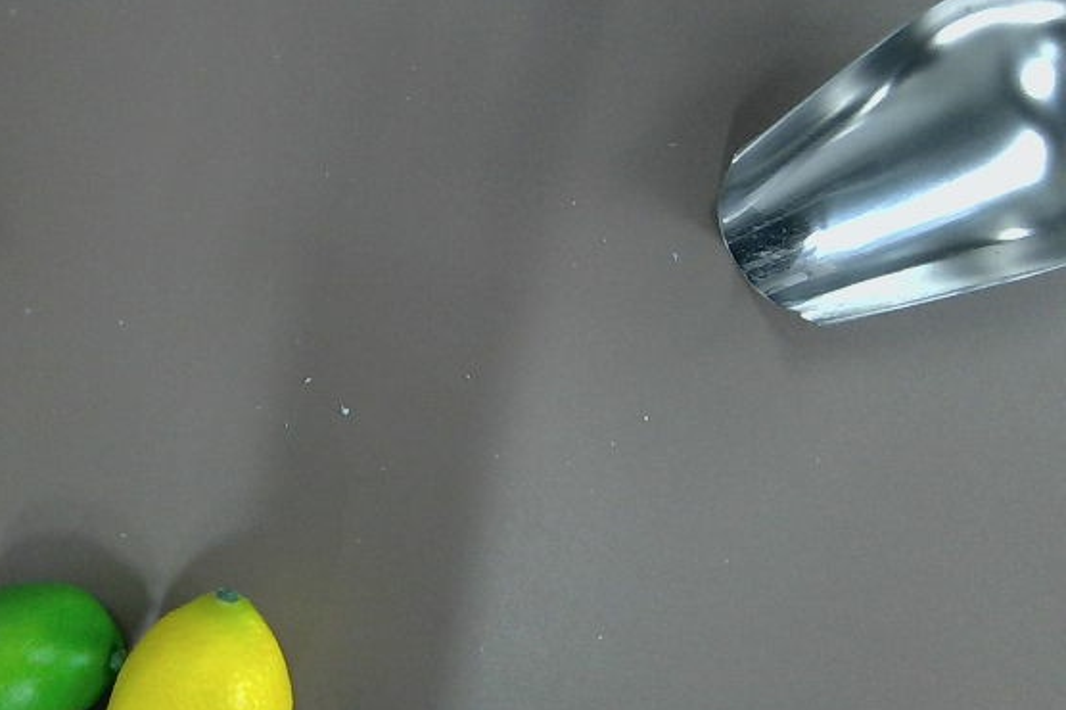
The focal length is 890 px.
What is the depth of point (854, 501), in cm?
33.3
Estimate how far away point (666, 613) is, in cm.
34.2
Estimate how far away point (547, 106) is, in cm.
34.5
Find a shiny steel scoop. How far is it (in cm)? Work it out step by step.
Position in the image: (909, 187)
Endpoints: (879, 44), (940, 296)
Size in pixels = √((940 − 879)² + (296 − 44)²) = 259 px
Actual size ≈ 9.3 cm
Depth = focal length × actual size / size in pixels = 890 × 9.3 / 259 = 32.0 cm
